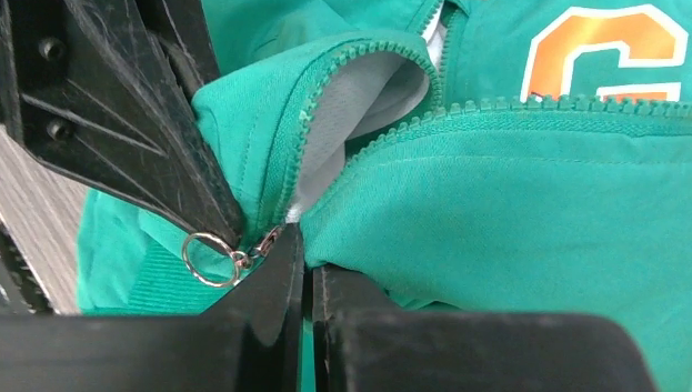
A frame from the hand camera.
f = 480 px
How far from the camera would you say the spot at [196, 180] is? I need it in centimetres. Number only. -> 13.9
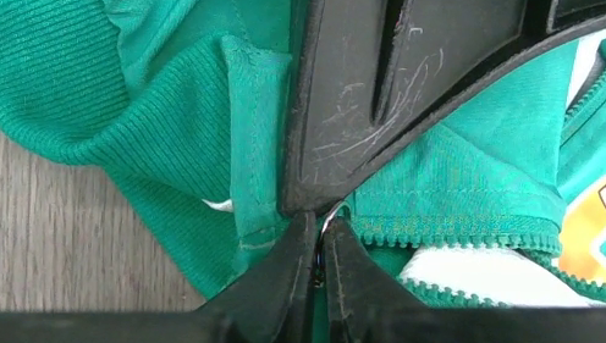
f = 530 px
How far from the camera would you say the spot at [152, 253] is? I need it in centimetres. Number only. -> 17.6
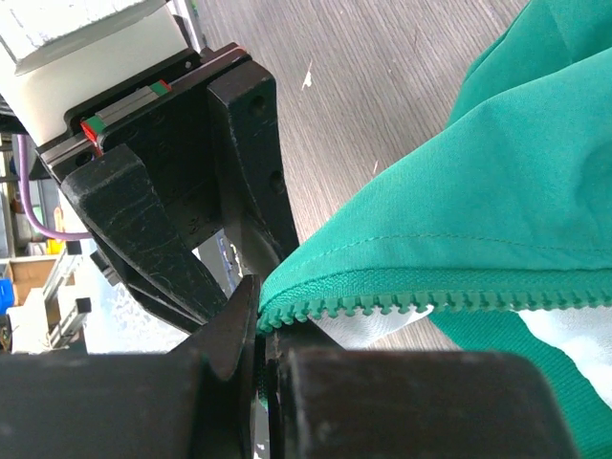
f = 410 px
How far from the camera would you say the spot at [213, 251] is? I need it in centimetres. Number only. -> 42.7
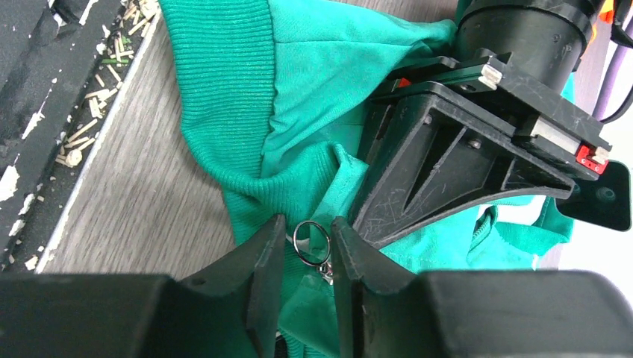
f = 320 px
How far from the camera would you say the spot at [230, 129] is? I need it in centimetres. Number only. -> 14.0
